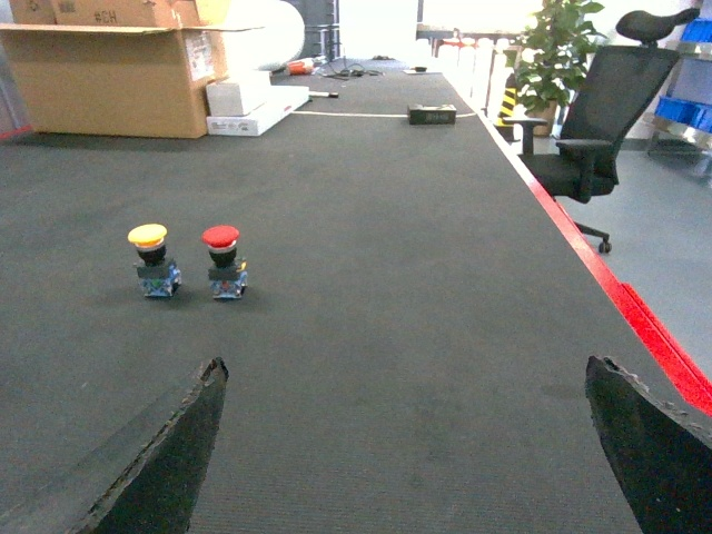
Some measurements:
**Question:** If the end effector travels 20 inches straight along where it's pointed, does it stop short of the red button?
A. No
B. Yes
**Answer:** A. No

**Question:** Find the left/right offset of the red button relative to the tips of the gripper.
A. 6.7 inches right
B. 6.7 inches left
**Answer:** B. 6.7 inches left

